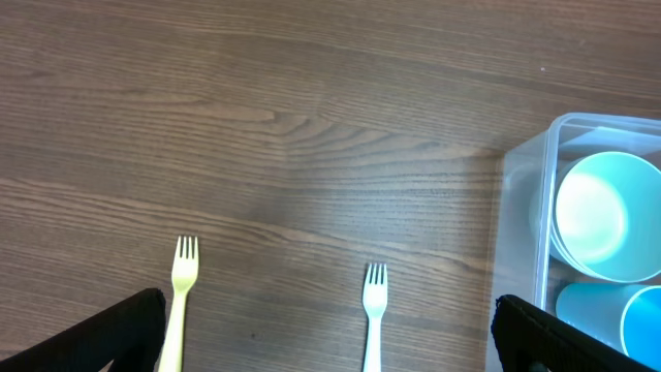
Compared with the jaws, the container seen at (x=531, y=275) is off to the right.
Only counting the approach direction, the container seen at (x=531, y=275) is forward of the fingertip plane by 14.8 cm.
